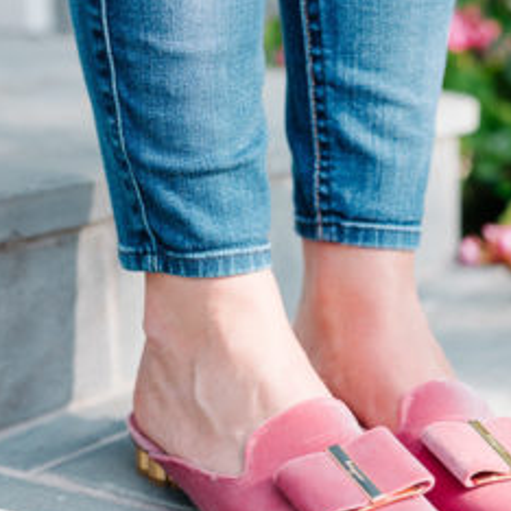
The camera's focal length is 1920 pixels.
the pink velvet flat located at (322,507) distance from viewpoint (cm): 114.5
